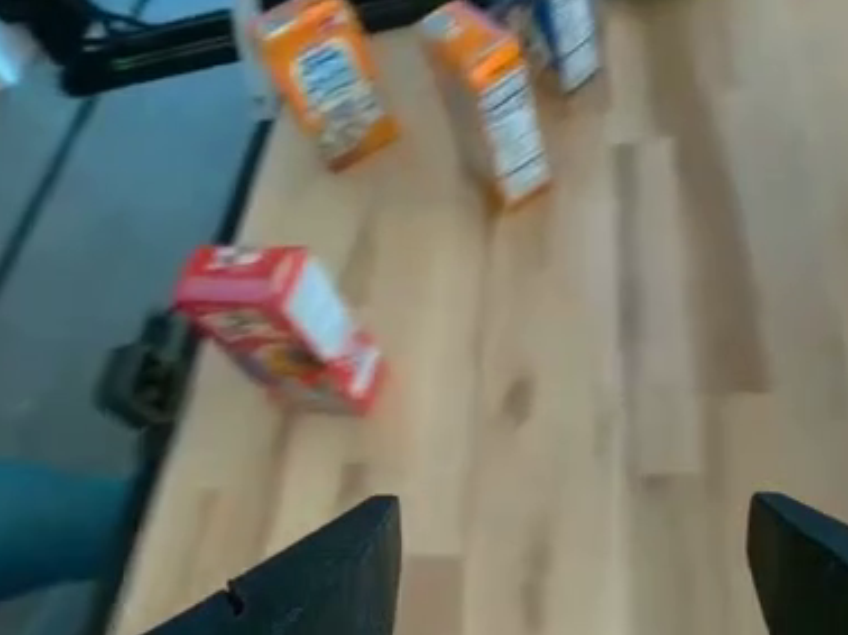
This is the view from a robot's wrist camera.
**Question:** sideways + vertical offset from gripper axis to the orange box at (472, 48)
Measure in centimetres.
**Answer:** Go 3.8 cm to the left and 10.1 cm up.

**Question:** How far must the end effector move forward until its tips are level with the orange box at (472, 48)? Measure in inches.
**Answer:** About 16.1 in.

